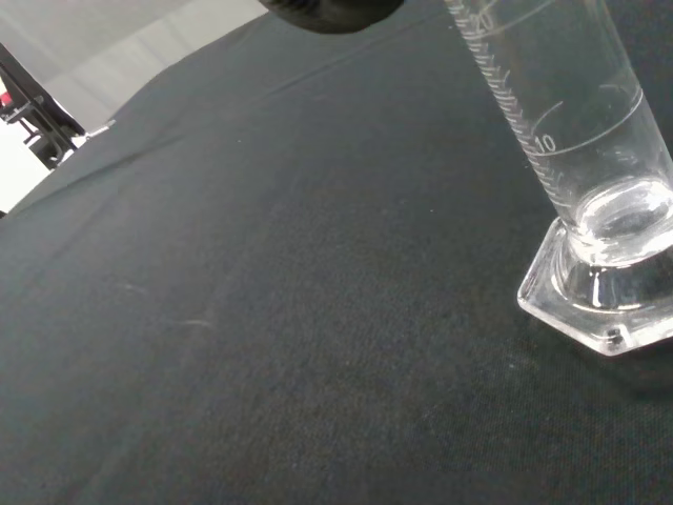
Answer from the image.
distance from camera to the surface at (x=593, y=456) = 13.4 centimeters
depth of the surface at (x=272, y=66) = 57.7 centimeters
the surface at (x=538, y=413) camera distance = 14.9 centimeters
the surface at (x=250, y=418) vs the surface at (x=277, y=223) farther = the surface at (x=277, y=223)
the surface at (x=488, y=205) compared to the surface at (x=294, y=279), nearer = the surface at (x=488, y=205)
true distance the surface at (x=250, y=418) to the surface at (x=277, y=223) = 12.6 centimeters
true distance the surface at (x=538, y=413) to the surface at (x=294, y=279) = 13.0 centimeters
